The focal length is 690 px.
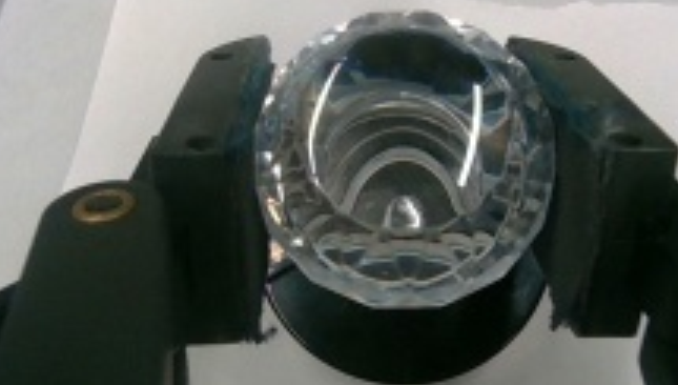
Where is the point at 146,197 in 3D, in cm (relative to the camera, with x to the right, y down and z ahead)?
(-2.2, 0.0, 8.1)

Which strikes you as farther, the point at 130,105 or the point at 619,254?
the point at 130,105

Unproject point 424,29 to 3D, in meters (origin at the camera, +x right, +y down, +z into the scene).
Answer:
(0.013, -0.025, 0.102)

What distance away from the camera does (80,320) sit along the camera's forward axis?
6.3 centimetres

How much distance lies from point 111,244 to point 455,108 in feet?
0.174

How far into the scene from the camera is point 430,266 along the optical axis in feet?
0.298

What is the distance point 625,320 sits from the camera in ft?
0.292

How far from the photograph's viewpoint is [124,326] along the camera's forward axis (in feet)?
0.205

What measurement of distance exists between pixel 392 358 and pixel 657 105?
3.01 inches

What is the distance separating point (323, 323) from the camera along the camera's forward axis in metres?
0.113

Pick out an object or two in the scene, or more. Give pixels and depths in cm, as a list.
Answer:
- faceted crystal knob [405,171]: 10.1 cm

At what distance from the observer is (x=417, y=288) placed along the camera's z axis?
0.090 meters

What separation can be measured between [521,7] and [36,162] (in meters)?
0.110

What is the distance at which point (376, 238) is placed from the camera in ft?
0.302

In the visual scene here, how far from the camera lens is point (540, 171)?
0.308ft

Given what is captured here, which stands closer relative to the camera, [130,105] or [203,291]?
[203,291]

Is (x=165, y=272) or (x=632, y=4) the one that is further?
(x=632, y=4)

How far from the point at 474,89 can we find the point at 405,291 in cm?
3.2
